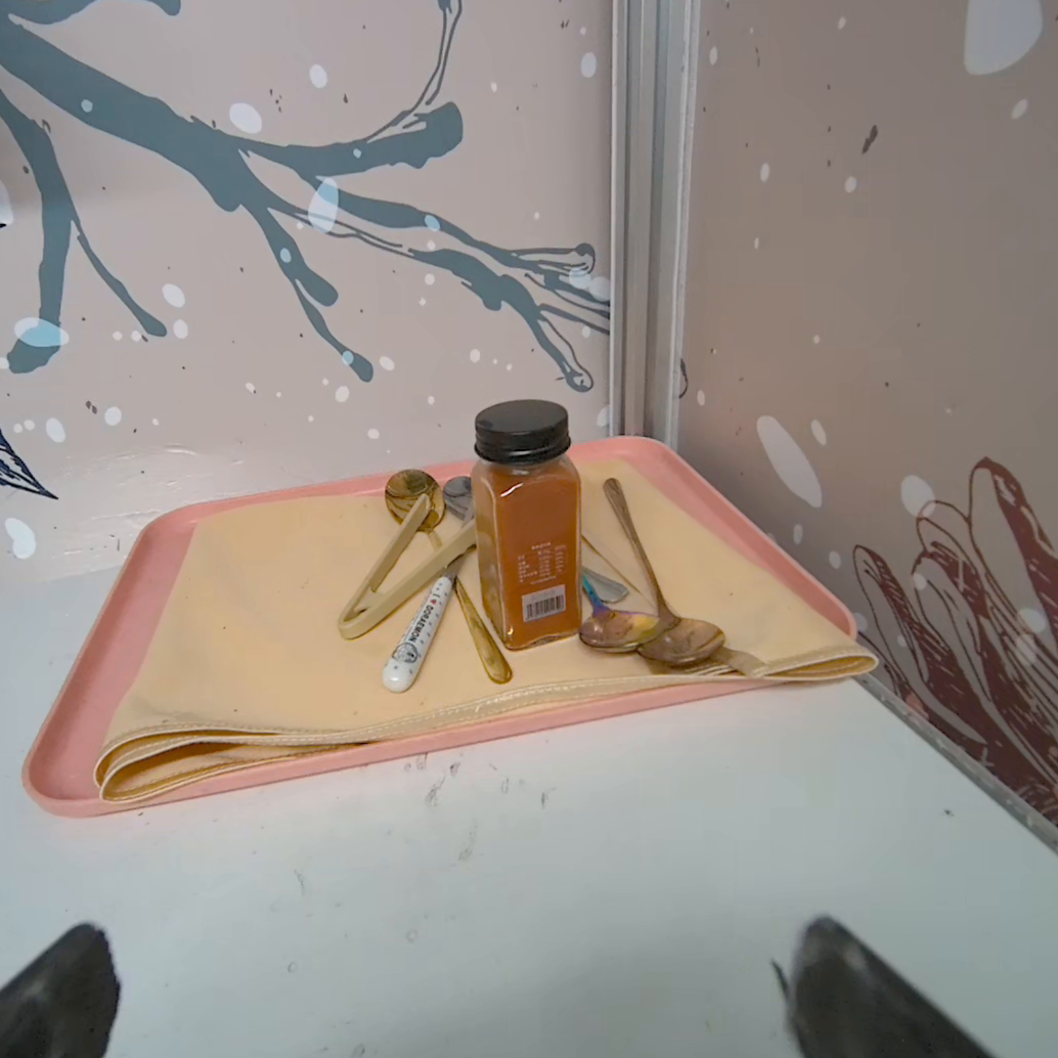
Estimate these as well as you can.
Which horizontal direction does the pink tray at pixel (x=57, y=772) take toward the spice jar in this image, right or left?
[1] right
[2] left
Answer: [1] right
Would you say the spice jar is narrower than 2 cm?
[1] No
[2] Yes
Answer: [1] No
Measured from the pink tray at pixel (x=57, y=772), is the spice jar up or down in the camera frame?
[1] up
[2] down
Answer: [1] up
